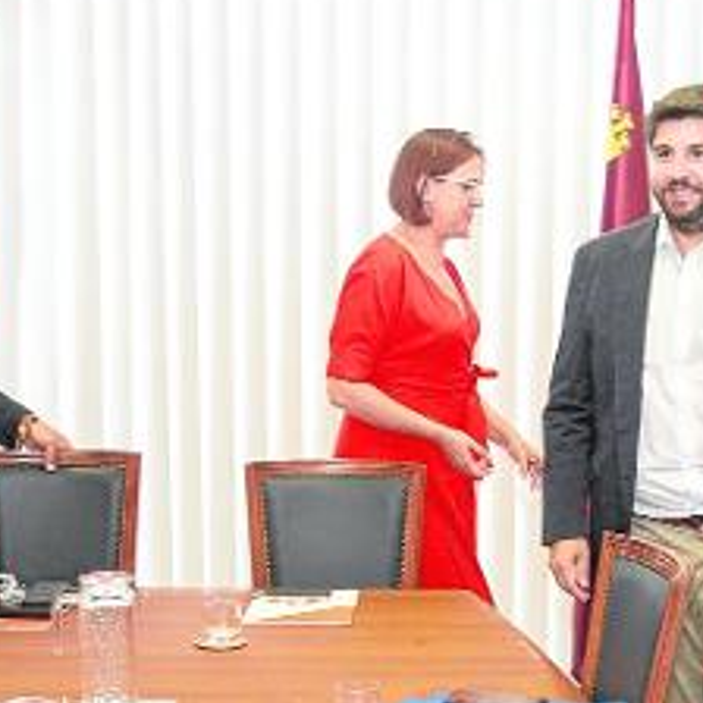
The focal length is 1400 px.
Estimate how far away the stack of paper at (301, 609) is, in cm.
276.6
